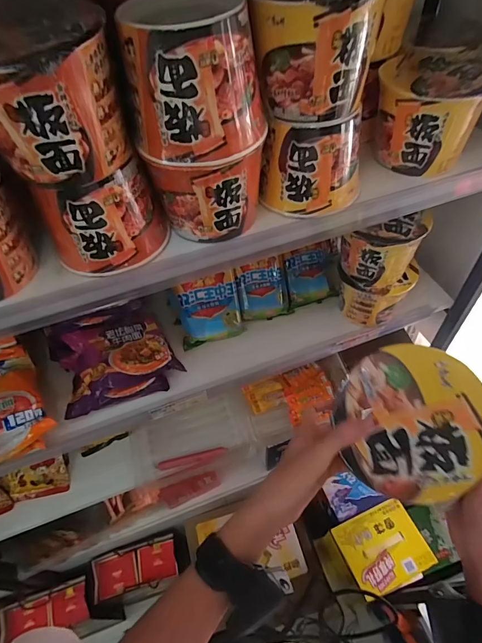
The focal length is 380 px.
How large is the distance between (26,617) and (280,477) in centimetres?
130.0

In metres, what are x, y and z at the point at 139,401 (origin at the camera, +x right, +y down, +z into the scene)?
(-0.182, 0.145, 0.682)

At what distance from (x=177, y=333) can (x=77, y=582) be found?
3.156 feet

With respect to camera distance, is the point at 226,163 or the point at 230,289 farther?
the point at 230,289

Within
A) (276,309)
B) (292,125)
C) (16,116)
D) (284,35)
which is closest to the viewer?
(16,116)

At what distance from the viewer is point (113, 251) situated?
0.46 metres

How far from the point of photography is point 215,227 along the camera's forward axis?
0.47 metres

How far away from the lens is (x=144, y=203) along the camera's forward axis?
45.8cm

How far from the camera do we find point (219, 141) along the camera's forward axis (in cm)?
39.5

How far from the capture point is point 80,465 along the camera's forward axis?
0.94m

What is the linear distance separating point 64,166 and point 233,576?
41.6 centimetres

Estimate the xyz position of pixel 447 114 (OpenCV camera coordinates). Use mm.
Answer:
(255, -253, 485)

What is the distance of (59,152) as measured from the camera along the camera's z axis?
0.36 m

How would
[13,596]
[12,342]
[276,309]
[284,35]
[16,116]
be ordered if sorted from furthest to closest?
[13,596], [276,309], [12,342], [284,35], [16,116]

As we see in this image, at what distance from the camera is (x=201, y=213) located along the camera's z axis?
1.500 ft

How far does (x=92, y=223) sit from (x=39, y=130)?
0.10m

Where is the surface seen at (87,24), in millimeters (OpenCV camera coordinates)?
(-123, -238, 338)

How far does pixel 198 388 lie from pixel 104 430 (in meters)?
0.39

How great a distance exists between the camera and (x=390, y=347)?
37.1cm

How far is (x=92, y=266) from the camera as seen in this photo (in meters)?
0.47

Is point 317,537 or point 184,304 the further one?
point 317,537

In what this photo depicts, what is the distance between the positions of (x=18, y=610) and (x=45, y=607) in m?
0.08
